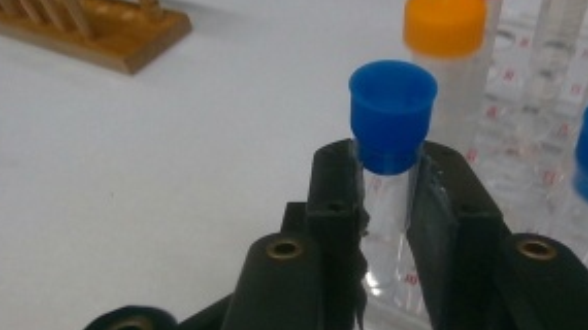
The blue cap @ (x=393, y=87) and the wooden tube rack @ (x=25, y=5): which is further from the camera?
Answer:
wooden tube rack
